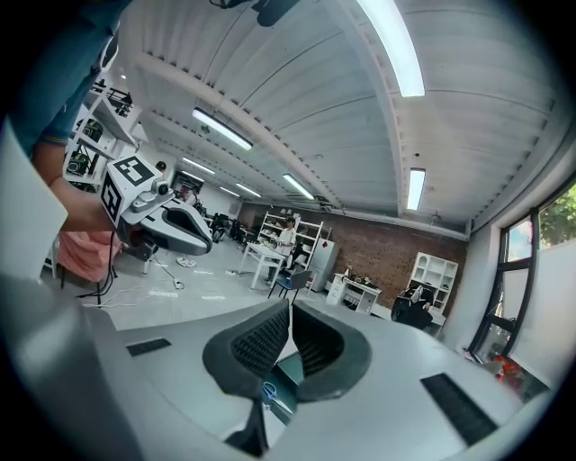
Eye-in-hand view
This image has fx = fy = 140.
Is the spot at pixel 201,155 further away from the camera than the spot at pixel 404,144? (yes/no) Yes
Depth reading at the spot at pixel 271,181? Estimated at 5.00 m.
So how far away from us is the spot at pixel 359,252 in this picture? Somewhere near 4.04 m.
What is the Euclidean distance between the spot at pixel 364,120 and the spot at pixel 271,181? Looks like 3.98 m.
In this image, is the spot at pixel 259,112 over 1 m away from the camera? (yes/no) Yes
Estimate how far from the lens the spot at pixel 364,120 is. 1.45 m.
